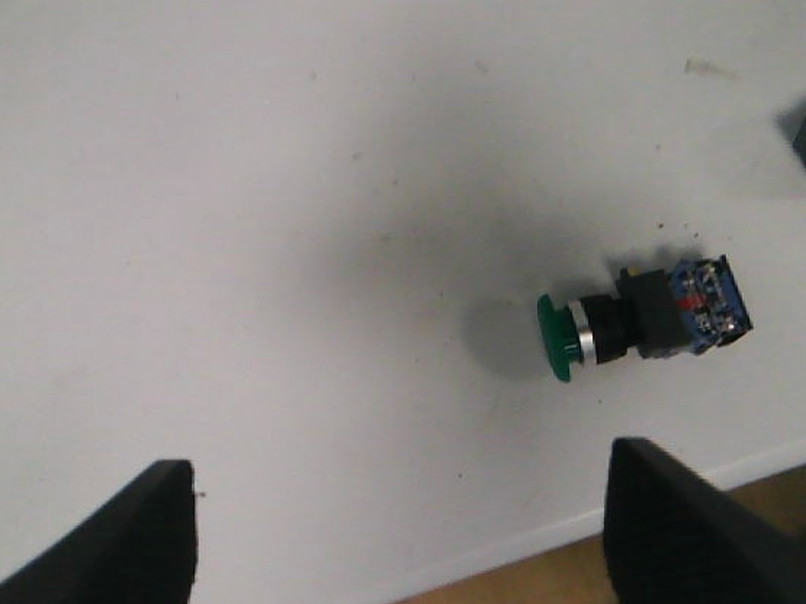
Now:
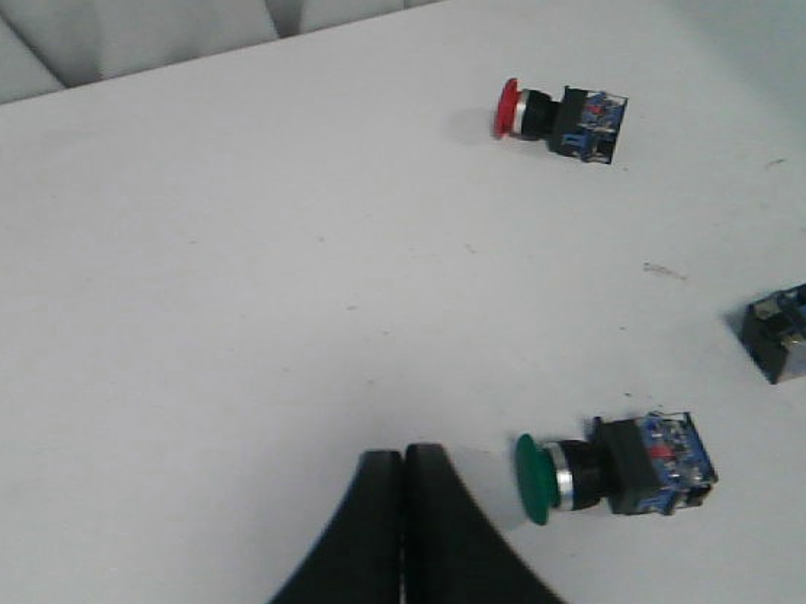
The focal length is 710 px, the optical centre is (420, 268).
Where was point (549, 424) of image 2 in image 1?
[574, 268]
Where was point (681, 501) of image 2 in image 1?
[713, 347]
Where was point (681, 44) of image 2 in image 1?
out of view
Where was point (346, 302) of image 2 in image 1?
[349, 147]
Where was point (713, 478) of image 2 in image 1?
[748, 325]
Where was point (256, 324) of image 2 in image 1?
[258, 182]
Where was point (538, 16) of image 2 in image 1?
out of view
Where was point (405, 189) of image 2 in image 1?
out of view
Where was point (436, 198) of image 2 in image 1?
[436, 0]
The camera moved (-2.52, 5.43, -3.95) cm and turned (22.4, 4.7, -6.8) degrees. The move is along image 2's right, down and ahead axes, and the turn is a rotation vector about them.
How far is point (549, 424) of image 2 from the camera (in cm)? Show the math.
Same point in image 1: (574, 268)
Lens distortion: small
Without the rotation = (574, 268) rotated by (-22.4, -4.7, 6.8) degrees = (505, 575)
Parallax in y = 575 - 424 = 151 px
Pixels from centre = 575 - 268 = 307 px
Depth = (focal length * move down - pixels from centre * move ahead) / parallax = (710 * 5.43 - 307 * (-3.95)) / 151 = (3855.3 - (-1212.65)) / 151 = 5067.95 / 151 = 33.6 cm
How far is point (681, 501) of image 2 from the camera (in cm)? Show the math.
Same point in image 1: (713, 347)
Lens distortion: small
Without the rotation = (713, 347) rotated by (-22.4, -4.7, 6.8) degrees = (652, 686)
Parallax in y = 686 - 501 = 185 px
Pixels from centre = 686 - 268 = 418 px
Depth = (focal length * move down - pixels from centre * move ahead) / parallax = (710 * 5.43 - 418 * (-3.95)) / 185 = (3855.3 - (-1651.1)) / 185 = 5506.4 / 185 = 29.8 cm
